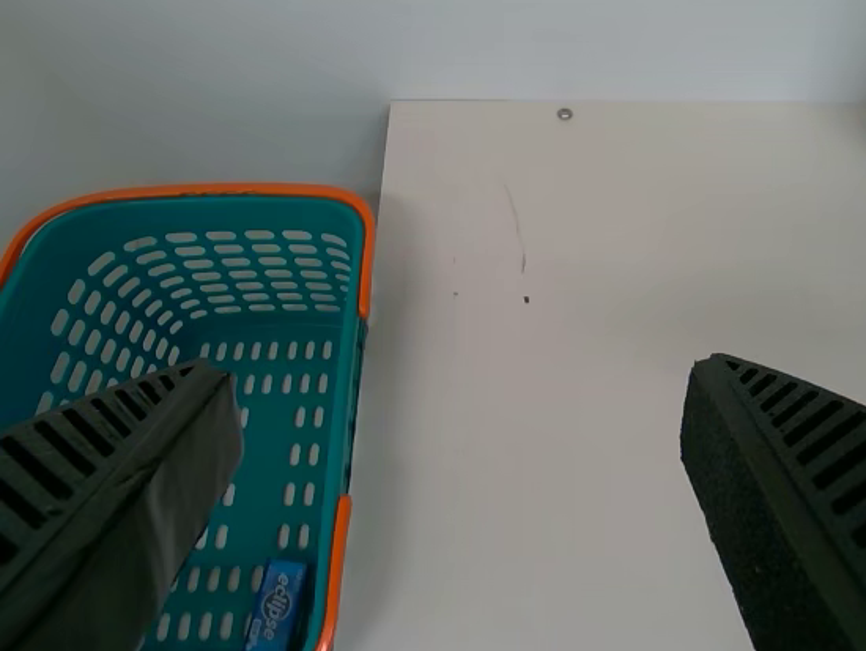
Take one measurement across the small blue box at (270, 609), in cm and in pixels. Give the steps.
Actual size ≈ 3.7 cm
Edges: (255, 605), (297, 616)
Apparent size = √((297 - 255)² + (616 - 605)²) = 43 px
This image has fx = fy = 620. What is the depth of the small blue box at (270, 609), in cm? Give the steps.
Distance from the camera = focal length · actual size / apparent size = 620 · 3.7 / 43 = 53.3 cm
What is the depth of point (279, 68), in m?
0.571
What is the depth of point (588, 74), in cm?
58.0
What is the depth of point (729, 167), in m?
0.566
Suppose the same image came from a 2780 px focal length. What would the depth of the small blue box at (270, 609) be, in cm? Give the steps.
Distance from the camera = focal length · actual size / apparent size = 2780 · 3.7 / 43 = 239.2 cm
